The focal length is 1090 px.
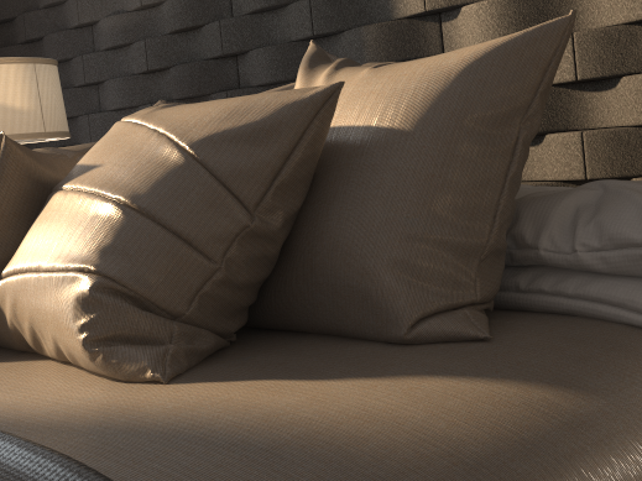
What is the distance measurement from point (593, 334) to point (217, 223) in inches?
22.2

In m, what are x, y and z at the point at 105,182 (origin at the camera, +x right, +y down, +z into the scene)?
(-0.33, -0.09, 1.67)

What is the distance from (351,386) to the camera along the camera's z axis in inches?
53.6

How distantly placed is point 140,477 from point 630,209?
86 centimetres

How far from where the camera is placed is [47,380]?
63.8 inches

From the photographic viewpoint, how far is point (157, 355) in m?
1.52

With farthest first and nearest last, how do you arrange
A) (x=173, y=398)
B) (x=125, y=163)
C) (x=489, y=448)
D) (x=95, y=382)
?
(x=125, y=163) > (x=95, y=382) > (x=173, y=398) > (x=489, y=448)

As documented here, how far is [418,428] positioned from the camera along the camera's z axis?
122 cm

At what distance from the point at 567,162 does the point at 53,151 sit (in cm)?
102

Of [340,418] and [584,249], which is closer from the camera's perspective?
[340,418]

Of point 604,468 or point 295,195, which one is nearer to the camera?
point 604,468

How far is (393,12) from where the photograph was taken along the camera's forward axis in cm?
254

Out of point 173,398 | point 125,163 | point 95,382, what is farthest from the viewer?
point 125,163

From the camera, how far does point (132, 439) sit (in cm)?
123

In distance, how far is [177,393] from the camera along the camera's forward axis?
1.42m

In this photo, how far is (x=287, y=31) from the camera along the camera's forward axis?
2854 millimetres

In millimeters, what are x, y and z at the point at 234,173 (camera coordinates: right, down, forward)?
(-127, -99, 1617)

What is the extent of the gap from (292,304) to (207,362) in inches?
7.4

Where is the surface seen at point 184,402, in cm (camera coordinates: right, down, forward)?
(-17, 20, 137)

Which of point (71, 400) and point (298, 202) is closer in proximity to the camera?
point (71, 400)

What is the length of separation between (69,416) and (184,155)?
440mm

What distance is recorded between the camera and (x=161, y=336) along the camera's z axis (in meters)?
1.56

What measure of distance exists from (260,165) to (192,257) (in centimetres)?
17
